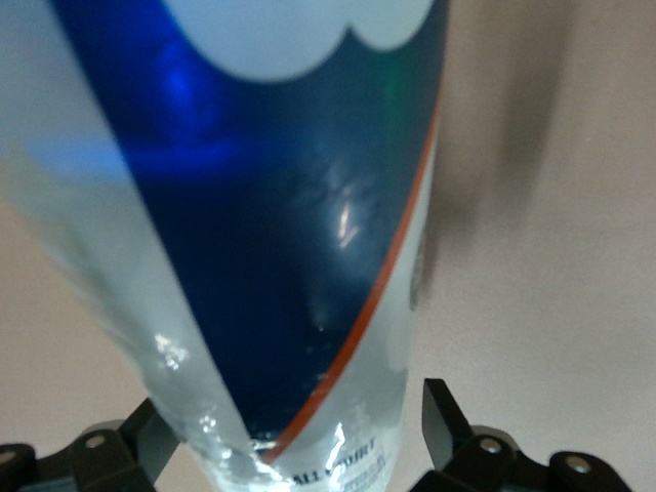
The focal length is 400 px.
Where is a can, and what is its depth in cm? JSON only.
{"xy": [306, 205], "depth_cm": 10.2}
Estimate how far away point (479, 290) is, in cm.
16.3
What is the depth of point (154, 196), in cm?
10.0
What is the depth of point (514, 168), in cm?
12.5
